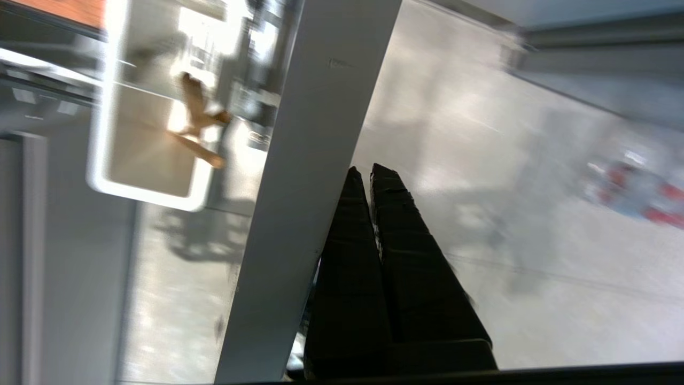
How far into the scene is pixel [143, 261], counting from the camera?
[A] 266.1 cm [B] 153.1 cm [C] 88.1 cm
[C]
From where the camera sits, does pixel [144, 276] lie nearer than pixel [646, 271]?
[A] Yes [B] No
[A]
What's the range from the camera to pixel [522, 102]?
[A] 43.3 cm [B] 87.2 cm
[B]
Estimate how far pixel [522, 102] lies from pixel [646, 271] in the physical scene.
[A] 128.8 cm [B] 379.9 cm [C] 75.0 cm [D] 221.2 cm
[C]
What's the range from the camera to pixel [670, 272]?
[A] 78.3 cm [B] 110.9 cm [C] 157.1 cm
[B]
